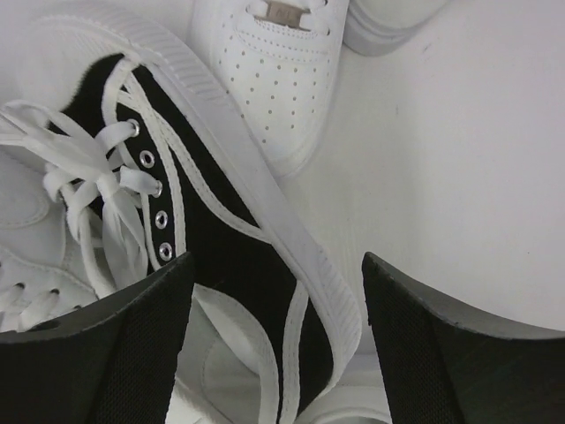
Query: Which side should the gripper move toward to increase its distance from the black-and-white sneaker at [155, 136]?
Result: right
Query: Relative to the black-and-white sneaker at [155, 136], tell me if the white sneaker at [271, 52] is right or left in the image.
Result: right
Query: Please state whether the black-and-white sneaker at [155, 136] is down or up from the white sneaker at [271, 52] in the image frame.
Result: down
